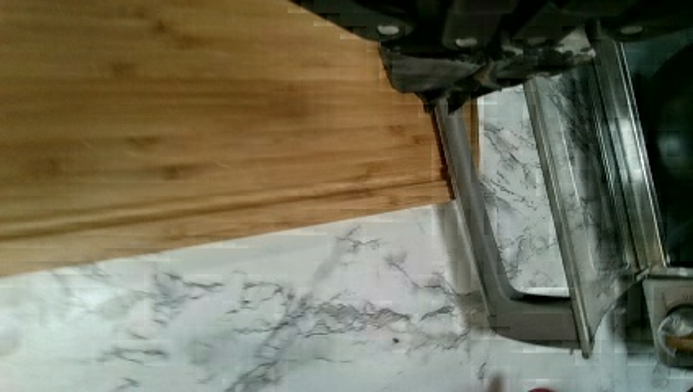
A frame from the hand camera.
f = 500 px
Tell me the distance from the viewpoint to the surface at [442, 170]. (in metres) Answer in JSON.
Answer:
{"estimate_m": 0.339}
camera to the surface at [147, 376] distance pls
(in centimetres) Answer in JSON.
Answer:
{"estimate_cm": 24.5}
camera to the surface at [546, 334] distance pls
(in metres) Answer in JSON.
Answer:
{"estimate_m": 0.314}
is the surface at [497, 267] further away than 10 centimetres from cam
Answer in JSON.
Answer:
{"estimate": true}
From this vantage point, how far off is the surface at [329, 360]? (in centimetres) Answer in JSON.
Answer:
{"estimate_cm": 29.8}
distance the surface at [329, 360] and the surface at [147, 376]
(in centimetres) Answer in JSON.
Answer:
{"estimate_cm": 10.1}
